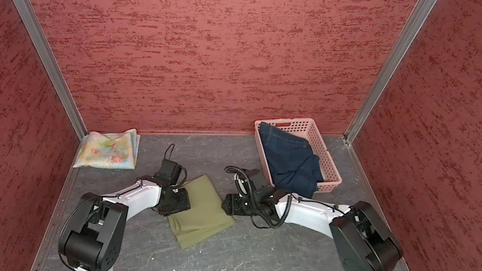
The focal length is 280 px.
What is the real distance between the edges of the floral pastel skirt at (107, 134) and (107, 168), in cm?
18.7
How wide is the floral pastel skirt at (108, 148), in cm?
23.9
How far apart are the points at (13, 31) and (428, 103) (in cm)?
126.5
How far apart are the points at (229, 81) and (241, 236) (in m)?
0.570
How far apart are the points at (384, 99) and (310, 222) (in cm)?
73.5
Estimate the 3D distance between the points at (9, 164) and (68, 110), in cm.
40.8
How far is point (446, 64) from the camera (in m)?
0.787
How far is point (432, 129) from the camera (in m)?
0.836
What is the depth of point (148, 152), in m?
1.180
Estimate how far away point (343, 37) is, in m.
0.936
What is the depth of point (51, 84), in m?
1.036
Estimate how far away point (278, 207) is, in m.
0.676
